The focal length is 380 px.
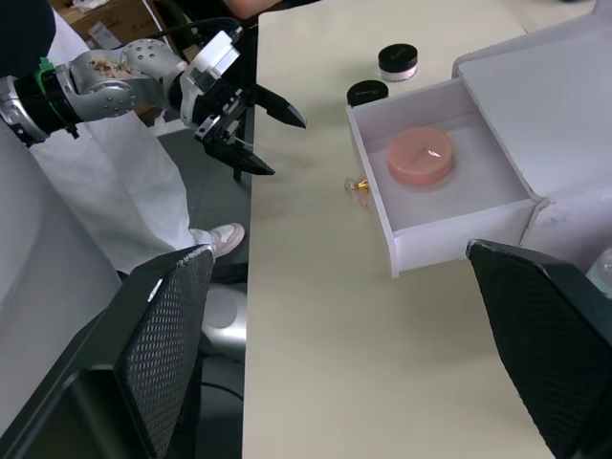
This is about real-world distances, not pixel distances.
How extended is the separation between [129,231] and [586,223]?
35.66 inches

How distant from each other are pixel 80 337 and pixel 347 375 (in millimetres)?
286

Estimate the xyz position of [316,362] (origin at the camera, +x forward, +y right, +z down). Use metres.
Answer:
(0.329, 0.008, 0.120)

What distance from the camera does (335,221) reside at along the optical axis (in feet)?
1.353

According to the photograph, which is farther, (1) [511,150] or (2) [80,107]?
(2) [80,107]

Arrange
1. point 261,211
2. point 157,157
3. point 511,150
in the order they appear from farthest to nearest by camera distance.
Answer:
point 157,157, point 261,211, point 511,150

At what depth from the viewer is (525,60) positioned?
321 millimetres

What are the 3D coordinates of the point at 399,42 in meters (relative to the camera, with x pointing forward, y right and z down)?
(0.582, 0.144, -0.286)

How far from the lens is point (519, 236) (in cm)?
28.4

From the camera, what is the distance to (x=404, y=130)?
38.3cm

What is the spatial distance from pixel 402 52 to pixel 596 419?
0.545 m

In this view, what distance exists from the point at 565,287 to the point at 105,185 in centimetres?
90.0

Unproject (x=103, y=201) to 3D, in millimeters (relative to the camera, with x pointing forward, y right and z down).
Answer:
(831, -452, -55)

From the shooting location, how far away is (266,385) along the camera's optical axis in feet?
1.072

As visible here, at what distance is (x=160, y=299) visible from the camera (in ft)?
0.225

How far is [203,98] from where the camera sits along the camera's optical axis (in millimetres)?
376

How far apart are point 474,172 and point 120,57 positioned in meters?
0.372

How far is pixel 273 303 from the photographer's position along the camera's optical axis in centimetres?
37.1

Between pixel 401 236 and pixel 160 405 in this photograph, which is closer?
pixel 160 405

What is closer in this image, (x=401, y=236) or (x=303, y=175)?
(x=401, y=236)

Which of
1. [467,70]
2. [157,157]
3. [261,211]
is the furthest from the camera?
[157,157]

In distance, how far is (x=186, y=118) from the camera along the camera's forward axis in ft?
1.284

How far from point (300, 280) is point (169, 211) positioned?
0.722 metres
